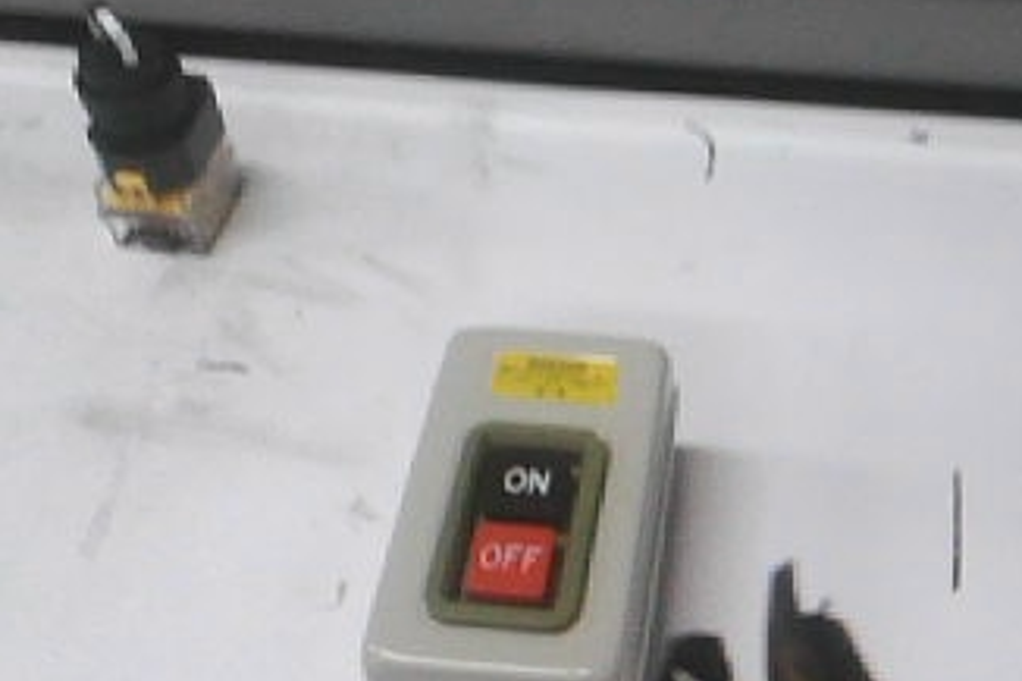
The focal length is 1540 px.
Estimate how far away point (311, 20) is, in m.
0.515
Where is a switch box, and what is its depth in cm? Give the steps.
Location: (518, 553)
Edge pixels: (390, 545), (655, 572)
Apparent size = √((655 - 390)² + (572 - 545)²) = 266 px
Actual size ≈ 5.9 cm
Distance = focal length × actual size / apparent size = 1540 × 5.9 / 266 = 34.2 cm
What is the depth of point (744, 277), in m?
0.460
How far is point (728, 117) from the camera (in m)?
0.507
